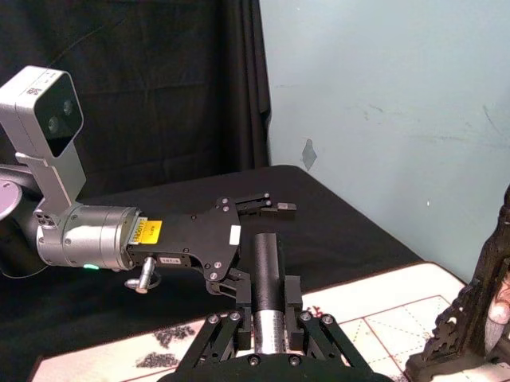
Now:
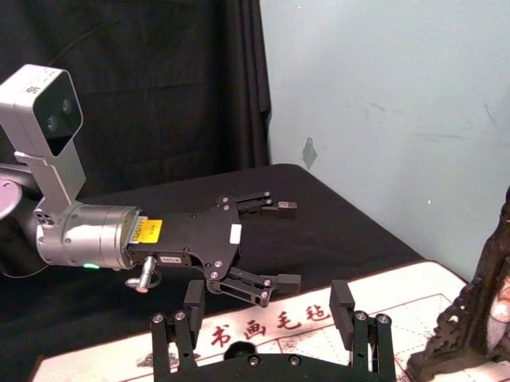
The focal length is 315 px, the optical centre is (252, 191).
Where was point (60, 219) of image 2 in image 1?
[60, 220]
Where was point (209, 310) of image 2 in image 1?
[209, 311]
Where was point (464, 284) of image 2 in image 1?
[462, 286]
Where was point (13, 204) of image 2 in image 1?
[14, 204]
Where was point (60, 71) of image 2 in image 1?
[61, 72]
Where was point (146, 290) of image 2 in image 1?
[145, 290]
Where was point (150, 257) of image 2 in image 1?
[149, 258]
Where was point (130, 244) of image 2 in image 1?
[129, 245]
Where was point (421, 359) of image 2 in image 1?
[419, 360]
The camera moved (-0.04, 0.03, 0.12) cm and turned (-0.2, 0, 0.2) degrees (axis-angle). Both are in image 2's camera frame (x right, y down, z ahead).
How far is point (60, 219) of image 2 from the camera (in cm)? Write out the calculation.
Match in image 1: (60, 220)
Lens distortion: small
With the camera's turn undone = (60, 220) rotated by (0.2, 0, -0.2) degrees = (60, 220)
Parallax in y = 220 - 219 = 1 px, too small to triangulate
Estimated depth ≈ 26.0 cm
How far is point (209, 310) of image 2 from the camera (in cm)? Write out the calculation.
Match in image 1: (209, 311)
Lens distortion: small
With the camera's turn undone = (209, 311) rotated by (0.2, 0, -0.2) degrees = (209, 310)
Parallax in x = 209 - 209 = 0 px, too small to triangulate
Estimated depth ≈ 37.4 cm
